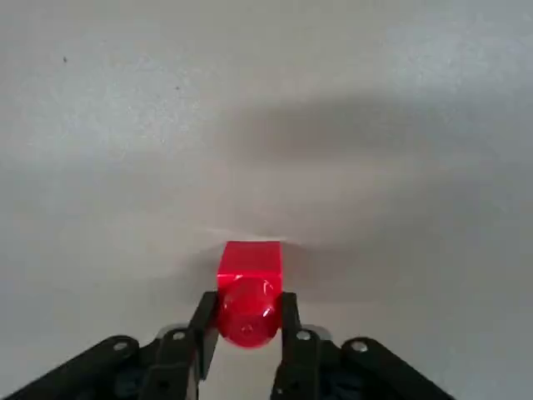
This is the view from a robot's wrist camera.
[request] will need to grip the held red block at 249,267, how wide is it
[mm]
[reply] Around 27 mm across.
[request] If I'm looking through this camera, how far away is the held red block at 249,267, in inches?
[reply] Estimated at 5.8 in.
